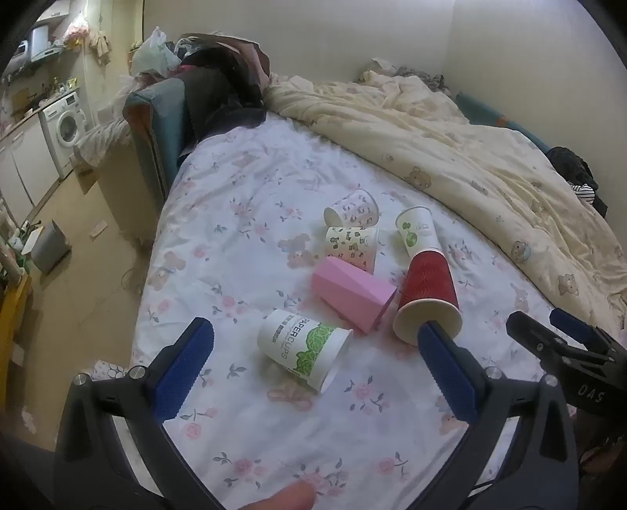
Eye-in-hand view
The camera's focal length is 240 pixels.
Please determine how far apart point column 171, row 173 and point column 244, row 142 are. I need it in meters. The distance is about 0.214 m.
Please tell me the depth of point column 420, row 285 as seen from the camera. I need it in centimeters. Maybe 26.6 cm.
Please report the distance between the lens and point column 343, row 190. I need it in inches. It's roughly 19.2 in from the lens.
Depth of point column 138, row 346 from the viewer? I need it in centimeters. It's roughly 21.1 cm from the lens.
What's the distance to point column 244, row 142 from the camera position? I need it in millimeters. Around 563 mm.
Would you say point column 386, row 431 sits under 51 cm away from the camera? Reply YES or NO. YES.
